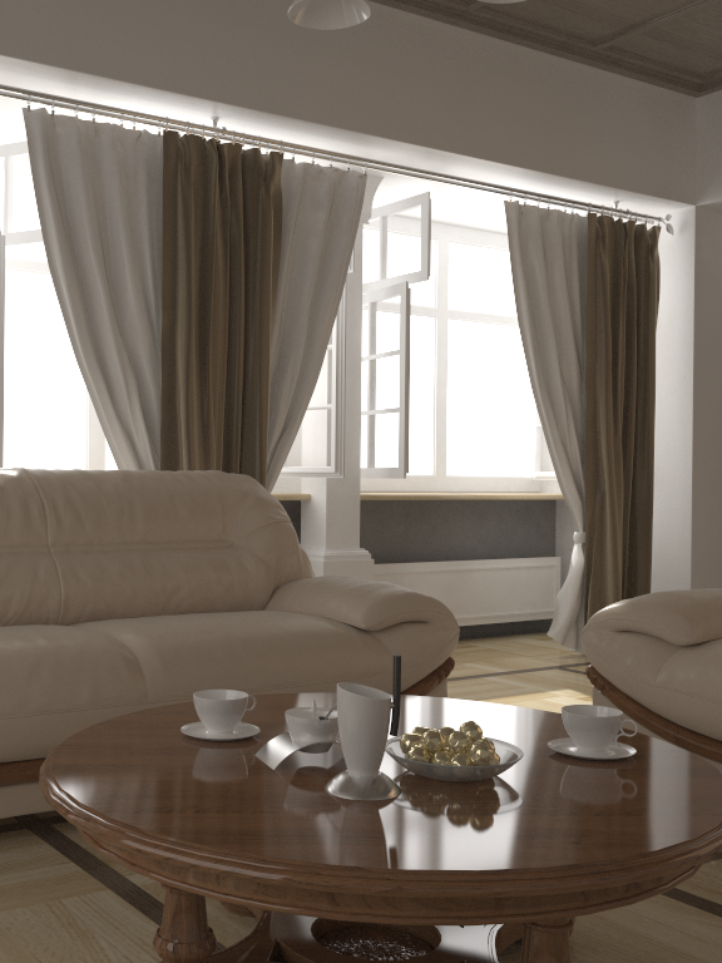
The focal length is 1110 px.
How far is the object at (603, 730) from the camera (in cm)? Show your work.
Edge pixels: (564, 726), (636, 726)
True size ≈ 12.8 cm
Apparent size = 636 - 564 = 72 px
Depth = focal length × true size / apparent size = 1110 × 12.8 / 72 = 197.3 cm
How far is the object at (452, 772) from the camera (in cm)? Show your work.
Edge pixels: (386, 752), (522, 755)
True size ≈ 22.6 cm
Apparent size = √((522 - 386)² + (755 - 752)²) = 136 px
Depth = focal length × true size / apparent size = 1110 × 22.6 / 136 = 184.5 cm
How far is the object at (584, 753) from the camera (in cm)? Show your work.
Edge pixels: (548, 746), (636, 752)
True size ≈ 15.7 cm
Apparent size = √((636 - 548)² + (752 - 746)²) = 88 px
Depth = focal length × true size / apparent size = 1110 × 15.7 / 88 = 198.0 cm
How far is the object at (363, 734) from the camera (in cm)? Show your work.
Edge pixels: (373, 687), (362, 800)
True size ≈ 17.7 cm
Apparent size = √((373 - 362)² + (800 - 687)²) = 114 px
Depth = focal length × true size / apparent size = 1110 × 17.7 / 114 = 172.3 cm
